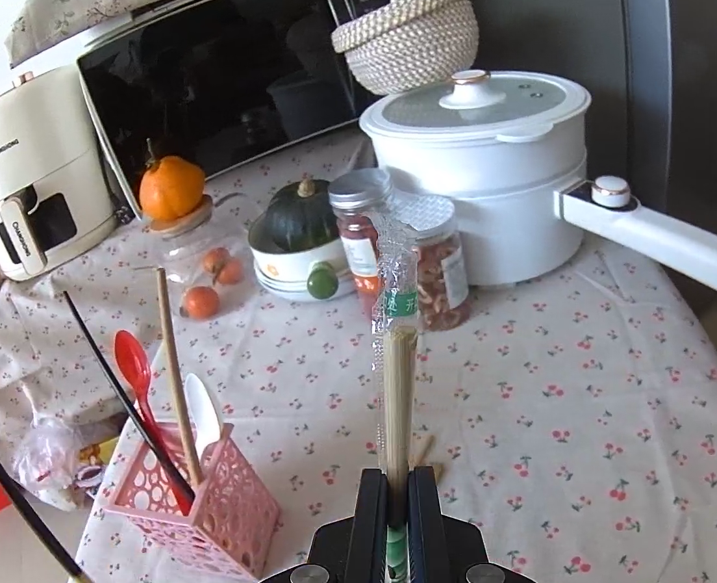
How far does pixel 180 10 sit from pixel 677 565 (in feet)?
2.483

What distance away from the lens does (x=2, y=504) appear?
2.585 feet

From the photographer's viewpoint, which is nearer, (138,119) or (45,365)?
(138,119)

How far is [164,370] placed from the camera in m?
0.520

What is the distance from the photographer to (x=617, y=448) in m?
0.310

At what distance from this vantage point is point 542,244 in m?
0.449

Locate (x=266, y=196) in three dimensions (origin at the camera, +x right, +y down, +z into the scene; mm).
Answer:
(-135, -141, 691)

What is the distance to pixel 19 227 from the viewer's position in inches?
21.55

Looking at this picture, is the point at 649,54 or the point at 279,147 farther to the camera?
the point at 279,147

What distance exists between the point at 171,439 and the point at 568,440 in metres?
0.298

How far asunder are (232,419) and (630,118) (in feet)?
2.023

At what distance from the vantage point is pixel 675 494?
26.2 centimetres

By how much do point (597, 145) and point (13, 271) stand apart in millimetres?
921

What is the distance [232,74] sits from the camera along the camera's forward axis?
593mm

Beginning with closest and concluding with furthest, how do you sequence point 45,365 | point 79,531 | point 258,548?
point 258,548 < point 45,365 < point 79,531

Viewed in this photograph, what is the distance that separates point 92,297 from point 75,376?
14.1 cm

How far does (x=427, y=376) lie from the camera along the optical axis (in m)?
0.422

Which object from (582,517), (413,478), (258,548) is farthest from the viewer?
(258,548)

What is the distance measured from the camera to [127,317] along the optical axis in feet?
2.328

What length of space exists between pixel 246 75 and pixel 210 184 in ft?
0.546

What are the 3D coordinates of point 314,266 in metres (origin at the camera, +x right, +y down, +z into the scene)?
(-0.047, -0.027, 0.503)

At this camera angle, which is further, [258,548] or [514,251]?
[514,251]

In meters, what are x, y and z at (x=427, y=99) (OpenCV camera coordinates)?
(0.071, -0.212, 0.493)
